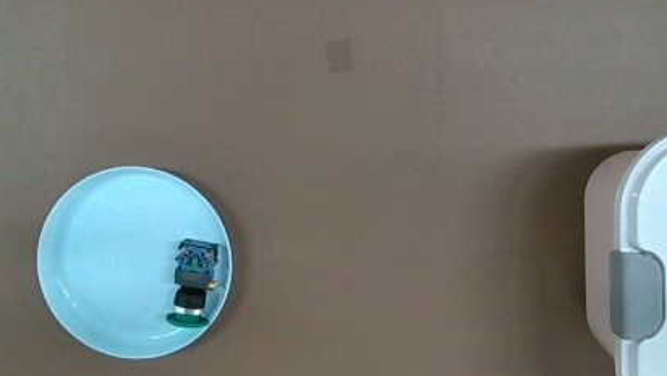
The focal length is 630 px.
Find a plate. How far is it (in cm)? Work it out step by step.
Position in the image: (102, 277)
Edge pixels: (36, 263), (232, 263)
Size in the image = 232 - 36 = 196 px
True size: about 18.5 cm
Distance from the camera = focal length * true size / size in the image = 630 * 18.5 / 196 = 59.5 cm
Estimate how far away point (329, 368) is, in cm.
61.6
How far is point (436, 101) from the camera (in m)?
0.60
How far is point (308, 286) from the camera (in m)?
0.61
